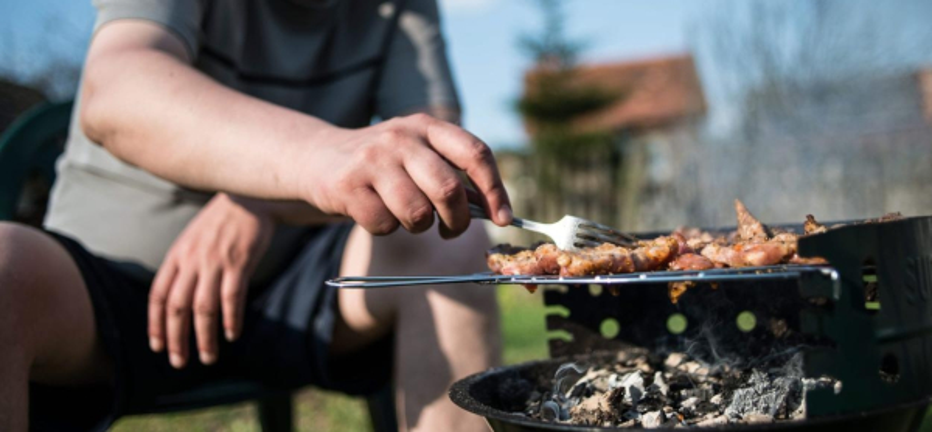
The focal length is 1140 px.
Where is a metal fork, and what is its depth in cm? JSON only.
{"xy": [569, 230], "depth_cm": 95.2}
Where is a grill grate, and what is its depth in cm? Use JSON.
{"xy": [611, 280], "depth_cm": 78.7}
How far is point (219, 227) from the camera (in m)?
1.155
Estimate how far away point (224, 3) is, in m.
1.276
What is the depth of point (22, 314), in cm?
99.4
